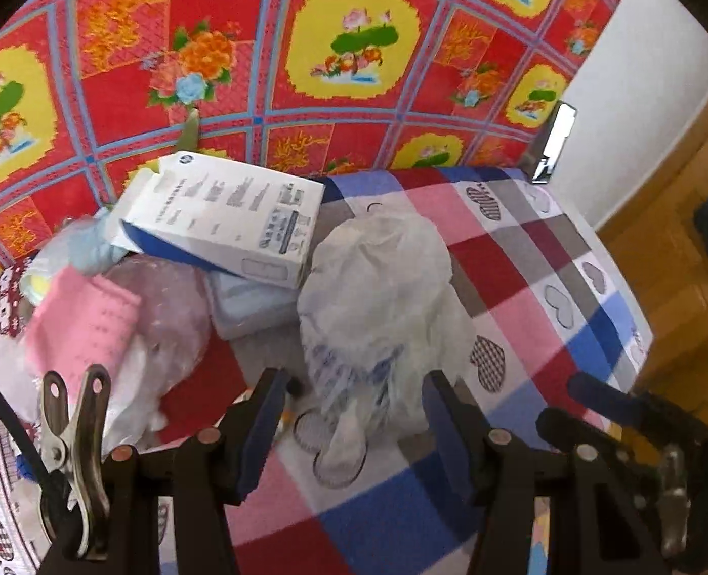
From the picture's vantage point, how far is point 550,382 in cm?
24.6

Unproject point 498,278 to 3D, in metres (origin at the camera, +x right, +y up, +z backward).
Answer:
(0.148, 0.010, -0.294)

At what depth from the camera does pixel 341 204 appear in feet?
0.95

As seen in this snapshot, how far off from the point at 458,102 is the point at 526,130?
16.8 cm

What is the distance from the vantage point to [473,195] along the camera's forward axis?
354 millimetres

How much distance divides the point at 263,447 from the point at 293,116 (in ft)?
0.81

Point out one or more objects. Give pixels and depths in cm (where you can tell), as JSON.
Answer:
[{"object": "pale blue flat packet", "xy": [248, 310], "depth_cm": 19.5}, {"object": "white printed carton", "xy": [223, 219]}, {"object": "upright red-and-yellow flowered cloth", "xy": [365, 52], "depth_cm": 20.3}, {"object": "checked blanket", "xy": [542, 264], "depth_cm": 32.6}, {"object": "crumpled white plastic bag", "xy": [380, 295], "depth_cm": 17.4}]

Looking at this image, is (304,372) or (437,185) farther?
(437,185)

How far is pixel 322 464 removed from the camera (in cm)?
17.4

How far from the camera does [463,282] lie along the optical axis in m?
0.28

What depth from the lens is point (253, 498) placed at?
0.498 ft

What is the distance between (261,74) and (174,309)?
0.18 m

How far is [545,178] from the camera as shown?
450mm

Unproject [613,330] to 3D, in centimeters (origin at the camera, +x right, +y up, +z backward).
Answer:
(35.5, -5.6, -31.2)

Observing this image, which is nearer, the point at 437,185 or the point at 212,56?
the point at 212,56

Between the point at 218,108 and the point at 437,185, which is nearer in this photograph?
the point at 218,108

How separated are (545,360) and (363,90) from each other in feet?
1.00

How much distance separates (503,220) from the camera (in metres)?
0.34
